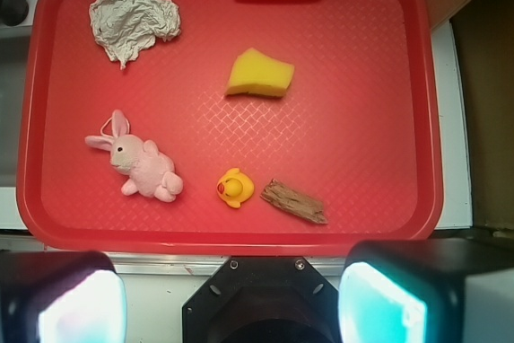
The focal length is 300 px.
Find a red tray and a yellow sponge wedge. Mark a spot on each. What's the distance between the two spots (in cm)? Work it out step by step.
Red tray: at (363, 166), depth ~ 30.4 cm
Yellow sponge wedge: at (260, 73), depth ~ 29.2 cm
Difference in the image plane ~ 14.3 cm
Depth difference = 30.4 - 29.2 = 1.2 cm
Straight-line distance = sqrt(difference in the image plane**2 + depth difference**2) = sqrt(14.3**2 + 1.2**2) = 14.4 cm
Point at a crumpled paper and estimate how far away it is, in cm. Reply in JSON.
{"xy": [133, 23], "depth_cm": 31.6}
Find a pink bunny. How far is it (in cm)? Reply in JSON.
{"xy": [138, 161], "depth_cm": 28.3}
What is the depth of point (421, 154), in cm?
29.9
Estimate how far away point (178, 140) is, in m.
0.31
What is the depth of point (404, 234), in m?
0.29
